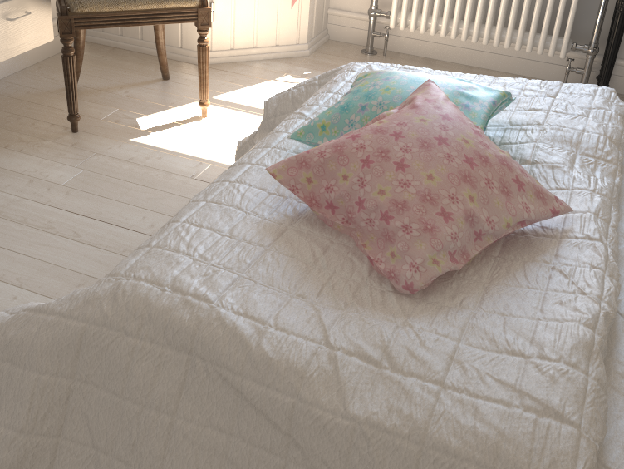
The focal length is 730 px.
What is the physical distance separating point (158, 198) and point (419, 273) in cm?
132

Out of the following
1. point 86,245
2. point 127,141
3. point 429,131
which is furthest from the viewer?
point 127,141

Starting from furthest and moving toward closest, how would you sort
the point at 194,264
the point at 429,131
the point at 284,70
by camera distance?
the point at 284,70 > the point at 429,131 > the point at 194,264

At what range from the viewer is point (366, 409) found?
916 mm

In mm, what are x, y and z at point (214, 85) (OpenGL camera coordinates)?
(-404, 617, -2990)

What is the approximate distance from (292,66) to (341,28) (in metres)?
0.46

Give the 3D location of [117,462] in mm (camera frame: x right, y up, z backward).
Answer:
(-262, -304, -1033)

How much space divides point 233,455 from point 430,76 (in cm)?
84

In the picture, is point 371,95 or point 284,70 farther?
point 284,70

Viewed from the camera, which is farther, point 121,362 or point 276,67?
point 276,67

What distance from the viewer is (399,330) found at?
1.00 m

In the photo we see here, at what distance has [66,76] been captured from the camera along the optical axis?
2.43 meters

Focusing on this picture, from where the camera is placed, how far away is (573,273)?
3.64 feet

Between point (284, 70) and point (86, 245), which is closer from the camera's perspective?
point (86, 245)

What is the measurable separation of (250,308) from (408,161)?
0.34 m

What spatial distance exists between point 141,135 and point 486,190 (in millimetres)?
1692

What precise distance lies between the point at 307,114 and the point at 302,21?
5.96 feet

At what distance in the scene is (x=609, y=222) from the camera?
125cm

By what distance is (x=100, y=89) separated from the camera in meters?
2.87

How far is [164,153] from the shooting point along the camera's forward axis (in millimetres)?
2460

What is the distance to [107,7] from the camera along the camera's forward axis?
237 centimetres

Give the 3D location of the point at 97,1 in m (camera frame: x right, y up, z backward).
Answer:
(-0.71, 0.77, -2.35)

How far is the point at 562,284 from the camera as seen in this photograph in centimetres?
108
